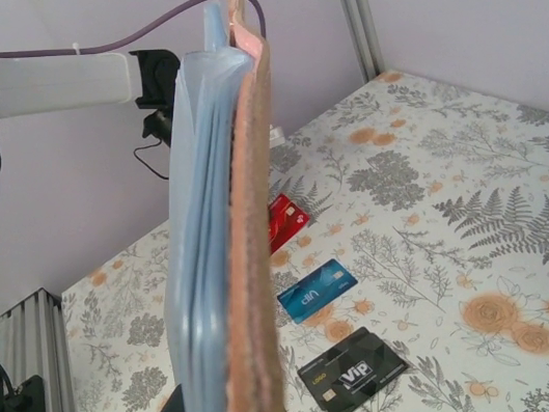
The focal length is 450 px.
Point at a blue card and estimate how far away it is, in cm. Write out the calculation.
Location: (316, 290)
Edges: (286, 311), (346, 269)
Span in the image = √((346 − 286)² + (311 − 269)²) = 73 px
Real span ≈ 8.6 cm
Depth = focal length × real span / span in the image = 450 × 8.6 / 73 = 53.0 cm
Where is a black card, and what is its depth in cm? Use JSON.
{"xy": [352, 373], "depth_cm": 43.5}
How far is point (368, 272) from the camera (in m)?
0.51
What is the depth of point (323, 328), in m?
0.48
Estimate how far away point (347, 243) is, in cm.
55.4
